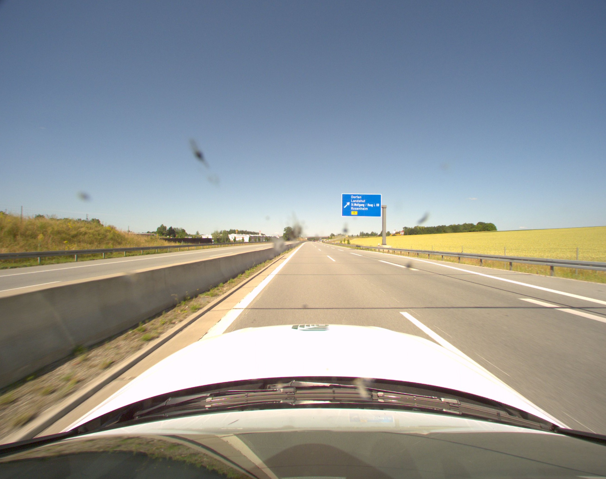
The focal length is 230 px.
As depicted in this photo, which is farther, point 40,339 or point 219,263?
point 219,263

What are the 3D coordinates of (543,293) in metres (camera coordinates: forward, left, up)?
(6.36, -6.63, -1.53)

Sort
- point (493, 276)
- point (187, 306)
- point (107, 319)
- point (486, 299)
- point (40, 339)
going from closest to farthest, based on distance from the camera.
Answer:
1. point (40, 339)
2. point (107, 319)
3. point (187, 306)
4. point (486, 299)
5. point (493, 276)

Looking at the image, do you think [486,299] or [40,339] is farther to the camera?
[486,299]

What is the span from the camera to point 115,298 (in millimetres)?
3764

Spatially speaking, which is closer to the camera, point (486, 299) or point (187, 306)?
point (187, 306)

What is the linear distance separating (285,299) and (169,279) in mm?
2772

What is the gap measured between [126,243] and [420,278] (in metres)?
29.6

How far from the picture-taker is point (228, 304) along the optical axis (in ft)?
18.1

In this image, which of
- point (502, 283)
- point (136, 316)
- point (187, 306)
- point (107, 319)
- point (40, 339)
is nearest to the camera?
point (40, 339)

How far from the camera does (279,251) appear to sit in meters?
23.9

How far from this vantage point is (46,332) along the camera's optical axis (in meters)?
2.75

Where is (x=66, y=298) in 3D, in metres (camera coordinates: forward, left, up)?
(3.00, 3.19, -0.79)

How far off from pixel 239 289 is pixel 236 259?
9.91ft

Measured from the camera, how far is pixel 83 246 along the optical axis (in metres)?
19.9

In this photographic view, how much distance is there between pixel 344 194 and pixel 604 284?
1308 inches

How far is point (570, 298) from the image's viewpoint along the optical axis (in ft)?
19.2

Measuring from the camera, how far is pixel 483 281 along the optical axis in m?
8.35

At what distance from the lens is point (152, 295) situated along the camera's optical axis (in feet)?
15.0

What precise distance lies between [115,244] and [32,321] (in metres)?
26.8

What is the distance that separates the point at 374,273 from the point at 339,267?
8.32 feet

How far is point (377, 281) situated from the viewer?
27.3ft

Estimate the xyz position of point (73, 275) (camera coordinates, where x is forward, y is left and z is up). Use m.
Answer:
(9.10, 9.39, -1.49)
